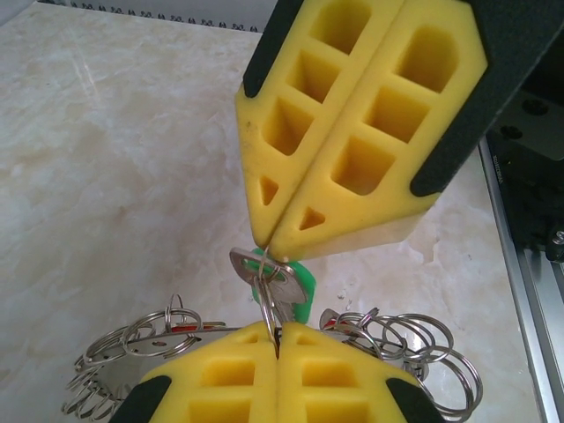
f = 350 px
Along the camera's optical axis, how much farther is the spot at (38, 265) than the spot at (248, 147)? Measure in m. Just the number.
0.212
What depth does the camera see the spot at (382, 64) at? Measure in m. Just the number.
0.068
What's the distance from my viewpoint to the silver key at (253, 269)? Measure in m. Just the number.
0.096
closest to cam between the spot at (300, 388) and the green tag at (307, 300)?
spot at (300, 388)
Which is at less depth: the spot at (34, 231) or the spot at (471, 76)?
spot at (471, 76)
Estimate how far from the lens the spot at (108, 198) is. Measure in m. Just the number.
0.339
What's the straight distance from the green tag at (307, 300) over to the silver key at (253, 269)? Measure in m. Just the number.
0.022
